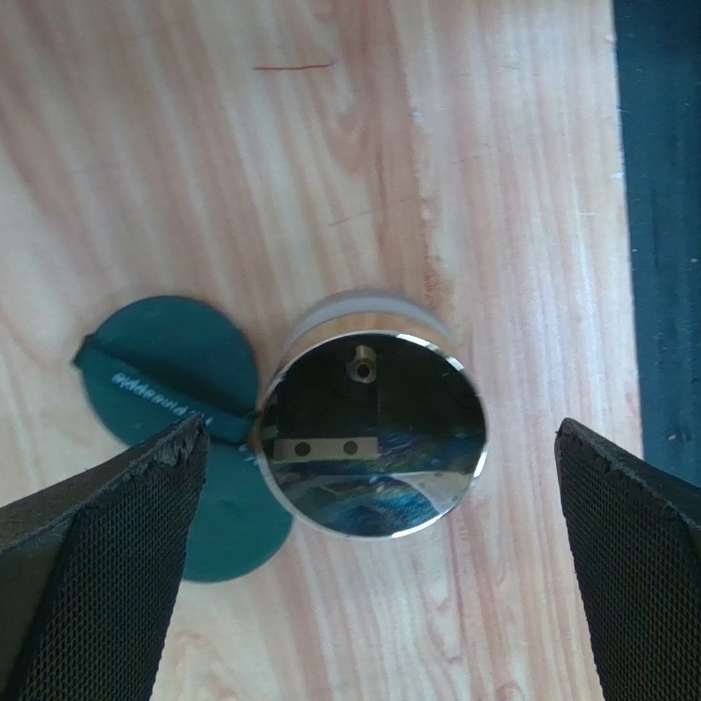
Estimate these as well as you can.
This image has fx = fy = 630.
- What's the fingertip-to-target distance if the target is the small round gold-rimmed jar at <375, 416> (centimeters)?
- 0.6cm
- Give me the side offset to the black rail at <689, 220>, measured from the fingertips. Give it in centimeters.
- right 9.8cm
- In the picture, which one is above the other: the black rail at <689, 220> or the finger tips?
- the black rail at <689, 220>
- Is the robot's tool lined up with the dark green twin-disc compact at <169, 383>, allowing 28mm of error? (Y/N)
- N
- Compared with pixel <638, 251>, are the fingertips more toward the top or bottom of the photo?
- bottom
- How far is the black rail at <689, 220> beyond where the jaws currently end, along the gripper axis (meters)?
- 0.082m
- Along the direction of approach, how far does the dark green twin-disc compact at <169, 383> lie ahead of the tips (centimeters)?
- 3.1cm
